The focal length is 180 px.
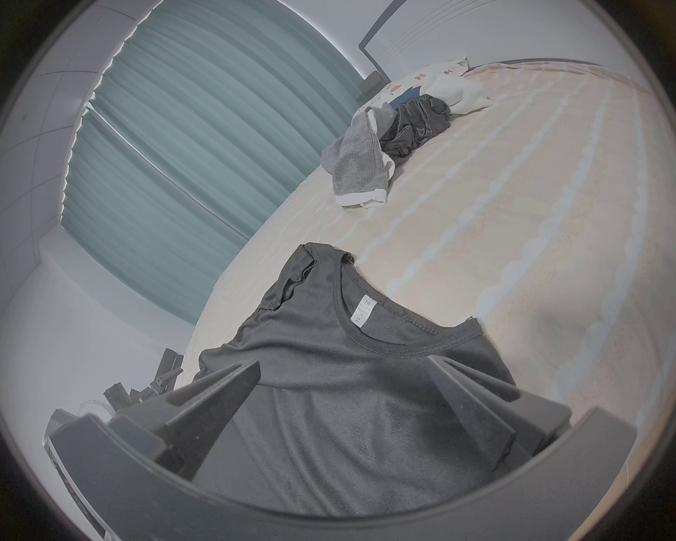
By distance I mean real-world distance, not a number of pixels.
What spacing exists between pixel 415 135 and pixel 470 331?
1.324 ft

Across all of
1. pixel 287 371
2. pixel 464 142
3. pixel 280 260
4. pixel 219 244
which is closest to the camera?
pixel 287 371

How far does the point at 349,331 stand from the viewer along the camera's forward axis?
0.18 meters

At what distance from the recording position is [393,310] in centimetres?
16.6

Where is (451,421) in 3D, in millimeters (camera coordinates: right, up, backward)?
(71, -94, -82)

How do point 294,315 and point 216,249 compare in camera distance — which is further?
point 216,249

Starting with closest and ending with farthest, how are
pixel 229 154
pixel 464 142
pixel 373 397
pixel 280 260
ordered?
pixel 373 397, pixel 464 142, pixel 280 260, pixel 229 154

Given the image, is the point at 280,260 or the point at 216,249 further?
the point at 216,249

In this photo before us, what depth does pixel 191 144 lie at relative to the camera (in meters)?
1.03

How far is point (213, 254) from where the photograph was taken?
1640 millimetres

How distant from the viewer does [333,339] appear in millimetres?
191

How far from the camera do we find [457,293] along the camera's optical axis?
0.437ft

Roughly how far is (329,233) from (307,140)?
1365 mm

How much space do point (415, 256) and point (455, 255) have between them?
0.143 feet

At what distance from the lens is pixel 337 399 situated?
14.2 cm

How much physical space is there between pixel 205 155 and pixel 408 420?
6.043 ft

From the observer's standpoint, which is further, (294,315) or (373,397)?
(294,315)

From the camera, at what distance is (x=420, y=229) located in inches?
7.92

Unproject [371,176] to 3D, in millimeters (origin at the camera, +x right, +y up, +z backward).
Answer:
(62, 169, -304)

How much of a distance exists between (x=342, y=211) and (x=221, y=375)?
1.204 feet

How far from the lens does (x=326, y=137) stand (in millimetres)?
1299

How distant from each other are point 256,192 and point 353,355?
1.63m

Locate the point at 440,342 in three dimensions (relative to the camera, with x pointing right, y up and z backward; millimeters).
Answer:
(75, -52, -117)
